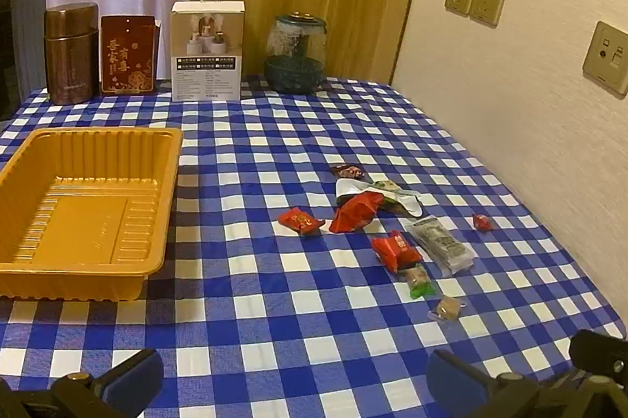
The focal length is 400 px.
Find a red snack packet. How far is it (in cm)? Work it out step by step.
Position in the image: (353, 215)
Endpoints: (330, 231), (382, 194)
Apparent size = sqrt((382 - 330)**2 + (231 - 194)**2) = 64 px
True size ~ 7.7 cm
Distance = focal length * true size / apparent size = 400 * 7.7 / 64 = 48.1 cm
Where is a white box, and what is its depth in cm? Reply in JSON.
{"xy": [205, 27], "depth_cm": 63.4}
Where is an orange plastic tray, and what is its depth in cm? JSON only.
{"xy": [73, 218], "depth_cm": 42.9}
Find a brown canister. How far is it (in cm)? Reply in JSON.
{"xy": [70, 25], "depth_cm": 57.8}
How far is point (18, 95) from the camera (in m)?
0.771
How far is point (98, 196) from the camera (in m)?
0.468
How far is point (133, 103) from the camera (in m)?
0.695
